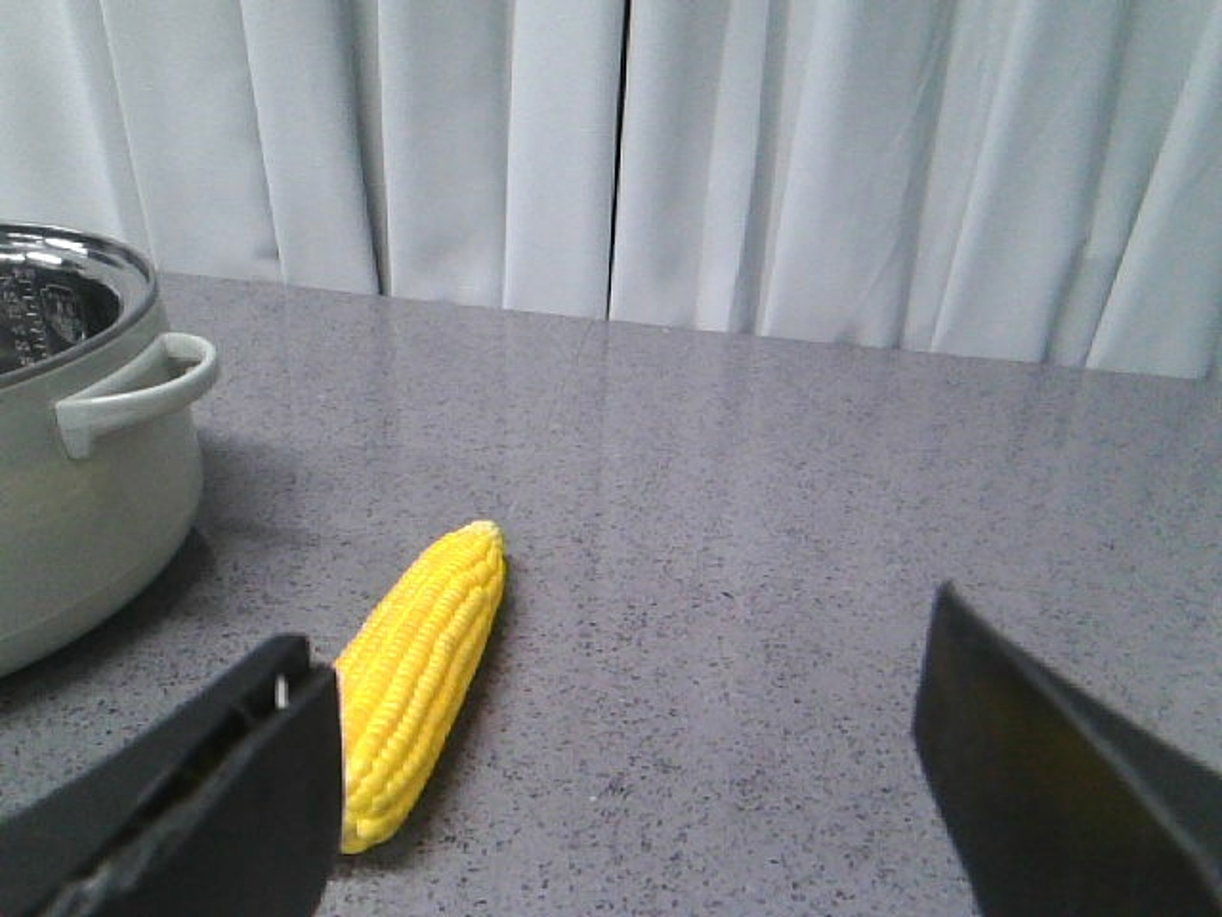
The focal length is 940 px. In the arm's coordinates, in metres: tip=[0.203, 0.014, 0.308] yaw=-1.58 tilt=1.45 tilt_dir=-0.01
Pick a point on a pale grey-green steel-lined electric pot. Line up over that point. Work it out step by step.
Pale grey-green steel-lined electric pot: pixel (100, 383)
Where the gripper would land: below the image
Gap right in the image: about -0.197 m
Gap up in the image: about 0.243 m
Image right, in the arm's axes = (cos(yaw), sin(yaw)) = (cos(-1.58), sin(-1.58)) = (-0.009, -1.000)
Image up, in the arm's axes = (-sin(yaw), cos(yaw)) = (1.000, -0.009)
Move = gap right * image right + gap up * image up = -0.197 * (-0.009, -1.000) + 0.243 * (1.000, -0.009) = (0.245, 0.195) m
Goal = tip + move = (0.203, 0.014) + (0.245, 0.195) = (0.448, 0.209) m
Distance to move = sqrt(0.245^2 + 0.195^2) = 0.313 m
Lined up to begin with (within 0.02 m)? 0.313 >= 0.02, so no
